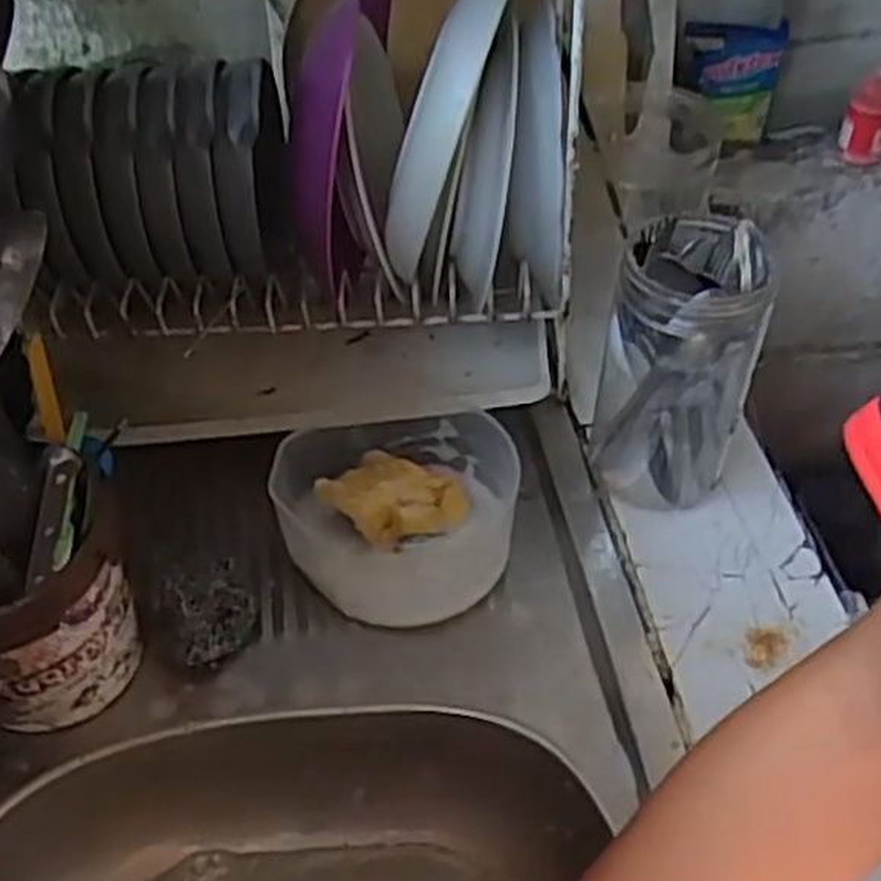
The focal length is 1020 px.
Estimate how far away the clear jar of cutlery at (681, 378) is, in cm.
63.0
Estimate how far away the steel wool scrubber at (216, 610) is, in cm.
61.6
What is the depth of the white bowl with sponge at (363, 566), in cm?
65.3
